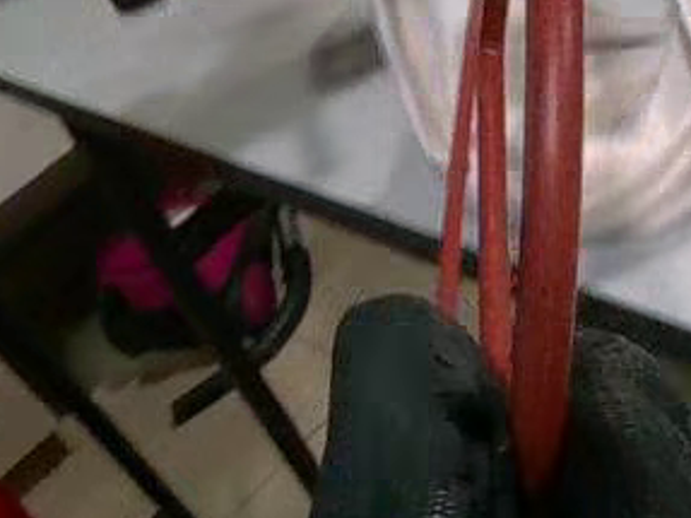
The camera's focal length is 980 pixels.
Input: distance between pixel <514, 401> and pixel <128, 46> in cm? Tell me briefly.
Output: 43.6 cm
Input: Camera-to-pixel <152, 92> range in cm? Tell me briefly.
Output: Approximately 43.2 cm.
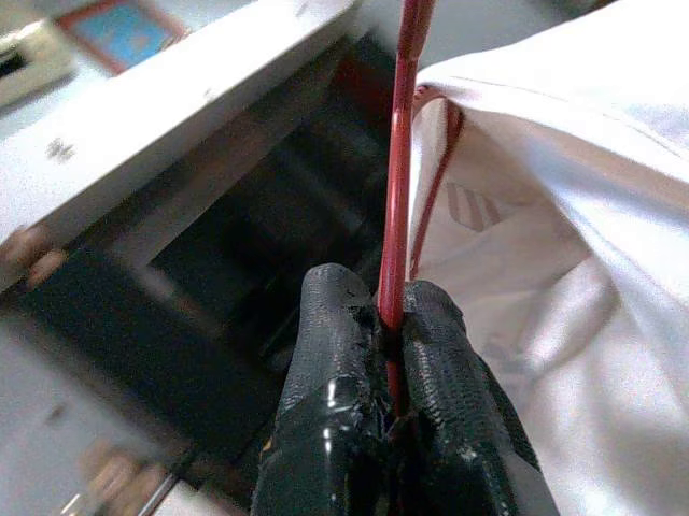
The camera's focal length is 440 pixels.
Input: distance between pixel <331, 333> and pixel <368, 360> in cm? Tell me briefly.
Output: 0.8 cm
Input: Camera-to-pixel <114, 392> range in cm? Tell me briefly.
Output: Approximately 86.2 cm.
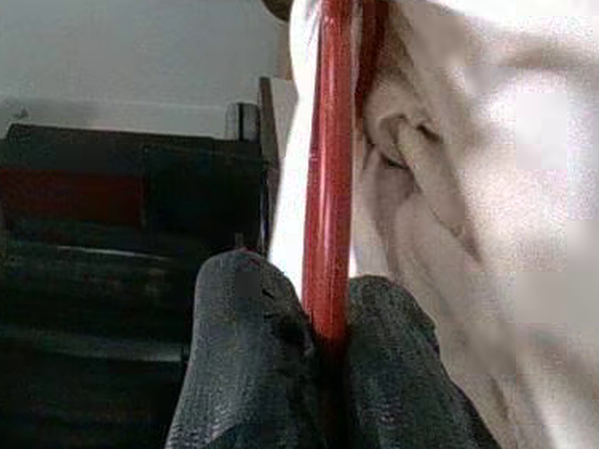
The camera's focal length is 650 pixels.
Input: distance between pixel <369, 355> and pixel <256, 421> in cm? Tell me briefly.
Output: 1.8 cm
Input: Camera-to-pixel <344, 435> range in cm? Tell me briefly.
Output: Approximately 6.8 cm.
